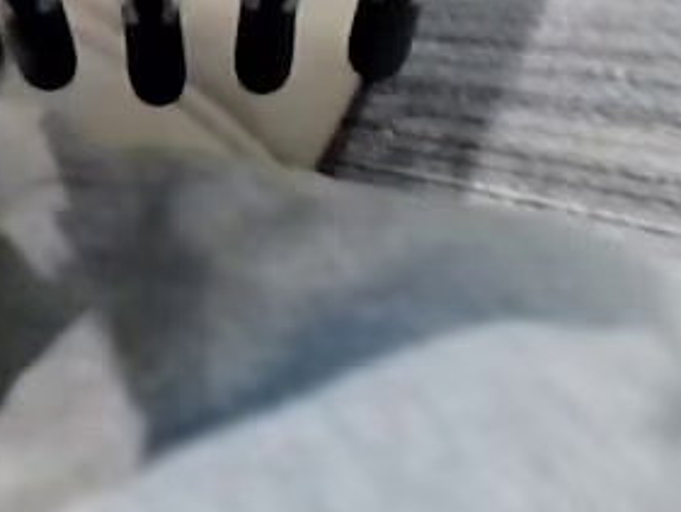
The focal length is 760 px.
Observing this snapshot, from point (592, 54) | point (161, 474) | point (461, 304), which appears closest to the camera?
point (161, 474)

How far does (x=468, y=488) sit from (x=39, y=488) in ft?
0.16

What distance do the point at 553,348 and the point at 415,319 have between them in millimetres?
17

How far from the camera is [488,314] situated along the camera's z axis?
0.10 m

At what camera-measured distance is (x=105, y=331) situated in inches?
3.98

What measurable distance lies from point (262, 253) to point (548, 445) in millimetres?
45

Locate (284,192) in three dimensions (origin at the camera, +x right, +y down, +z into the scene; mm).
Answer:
(-9, -10, 125)

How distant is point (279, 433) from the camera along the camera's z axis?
88 millimetres

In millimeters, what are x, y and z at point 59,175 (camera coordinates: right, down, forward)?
(-47, -13, 123)

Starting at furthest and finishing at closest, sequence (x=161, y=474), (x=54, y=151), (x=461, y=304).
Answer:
1. (x=54, y=151)
2. (x=461, y=304)
3. (x=161, y=474)

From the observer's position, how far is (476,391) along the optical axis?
0.315 ft

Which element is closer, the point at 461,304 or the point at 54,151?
the point at 461,304

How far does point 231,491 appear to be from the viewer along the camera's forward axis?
0.272 feet

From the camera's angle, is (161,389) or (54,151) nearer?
(161,389)

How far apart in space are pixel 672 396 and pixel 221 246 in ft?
0.20

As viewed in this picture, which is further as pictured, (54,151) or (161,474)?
(54,151)

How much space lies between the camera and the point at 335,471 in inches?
3.40

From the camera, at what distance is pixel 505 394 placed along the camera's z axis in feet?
0.32

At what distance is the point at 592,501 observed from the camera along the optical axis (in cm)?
9.3

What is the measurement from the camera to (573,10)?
359mm

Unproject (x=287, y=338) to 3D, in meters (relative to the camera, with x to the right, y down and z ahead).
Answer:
(-0.007, 0.011, 0.100)

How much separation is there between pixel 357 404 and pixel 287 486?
0.044ft

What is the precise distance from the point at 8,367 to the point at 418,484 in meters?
0.05
